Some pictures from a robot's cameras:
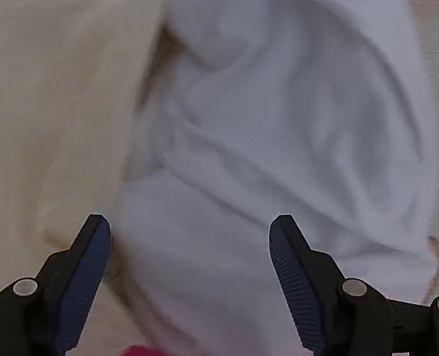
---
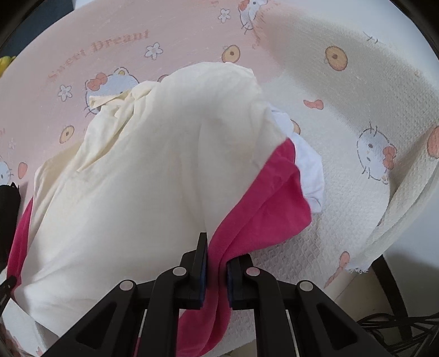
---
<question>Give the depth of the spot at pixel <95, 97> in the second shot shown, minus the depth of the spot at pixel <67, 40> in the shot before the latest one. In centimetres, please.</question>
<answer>13.7 centimetres</answer>
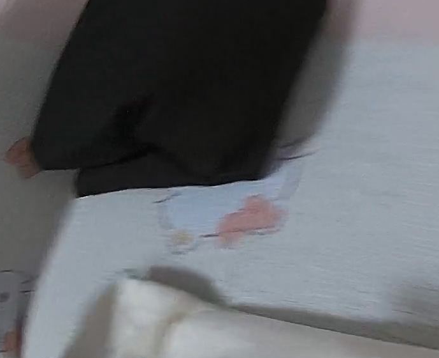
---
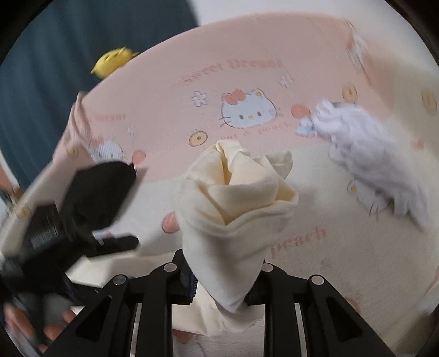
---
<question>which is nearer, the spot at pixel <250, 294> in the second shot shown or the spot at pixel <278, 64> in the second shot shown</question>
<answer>the spot at pixel <250, 294> in the second shot shown</answer>
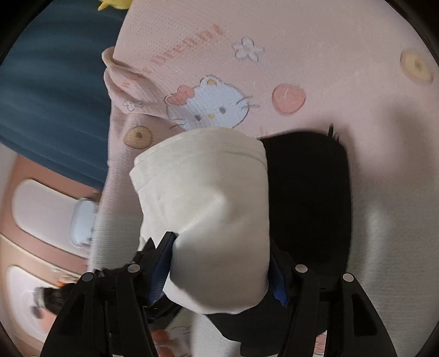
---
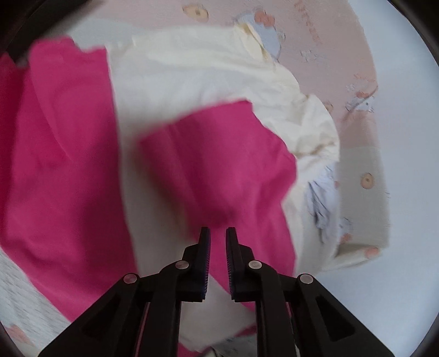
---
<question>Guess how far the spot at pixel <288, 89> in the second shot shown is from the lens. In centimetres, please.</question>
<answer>roughly 36.0 centimetres</answer>
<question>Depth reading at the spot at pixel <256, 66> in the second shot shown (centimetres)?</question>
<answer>roughly 39.5 centimetres</answer>
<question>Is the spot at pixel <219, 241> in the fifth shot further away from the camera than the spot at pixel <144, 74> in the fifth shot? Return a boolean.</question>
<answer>false</answer>
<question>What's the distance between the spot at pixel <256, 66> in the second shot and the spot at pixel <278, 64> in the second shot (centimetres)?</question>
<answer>roughly 6.1 centimetres</answer>
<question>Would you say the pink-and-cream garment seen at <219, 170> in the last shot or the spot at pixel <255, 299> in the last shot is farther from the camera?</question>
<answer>the pink-and-cream garment seen at <219, 170> in the last shot</answer>
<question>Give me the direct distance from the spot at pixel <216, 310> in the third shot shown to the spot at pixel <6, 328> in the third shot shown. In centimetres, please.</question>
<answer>roughly 26.8 centimetres</answer>
